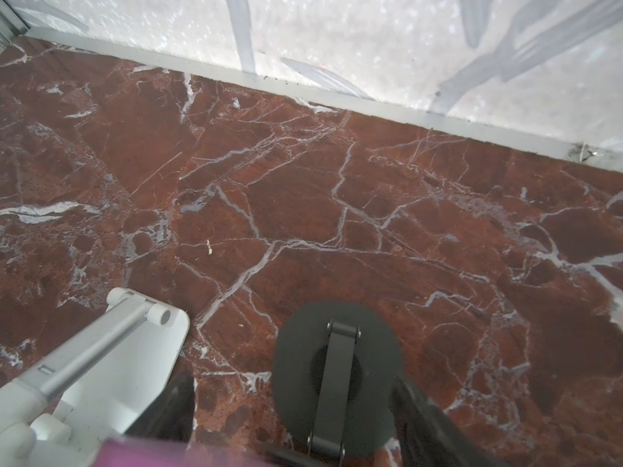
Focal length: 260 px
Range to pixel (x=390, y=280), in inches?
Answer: Estimated at 7.5 in.
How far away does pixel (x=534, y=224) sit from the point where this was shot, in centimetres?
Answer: Pixel (x=534, y=224) sits about 20.1 cm away.
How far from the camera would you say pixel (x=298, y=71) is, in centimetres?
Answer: The camera is 27.7 cm from pixel (x=298, y=71).
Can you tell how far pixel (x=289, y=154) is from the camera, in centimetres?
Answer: Its depth is about 23.3 cm.
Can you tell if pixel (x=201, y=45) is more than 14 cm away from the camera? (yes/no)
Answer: yes
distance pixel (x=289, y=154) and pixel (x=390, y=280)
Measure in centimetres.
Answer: It comes to 12.9 cm.
